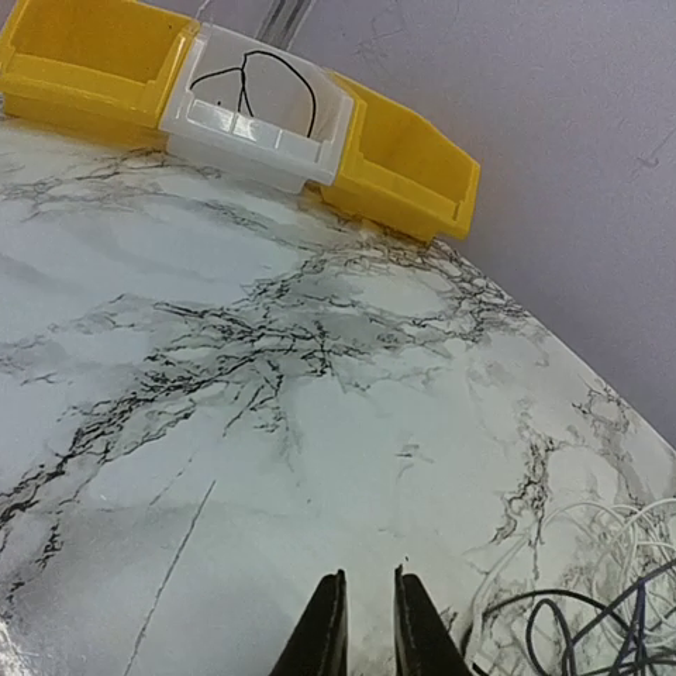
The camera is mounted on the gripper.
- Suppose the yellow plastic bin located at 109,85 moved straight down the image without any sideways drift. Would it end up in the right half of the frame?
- no
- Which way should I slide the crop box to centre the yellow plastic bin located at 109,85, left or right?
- left
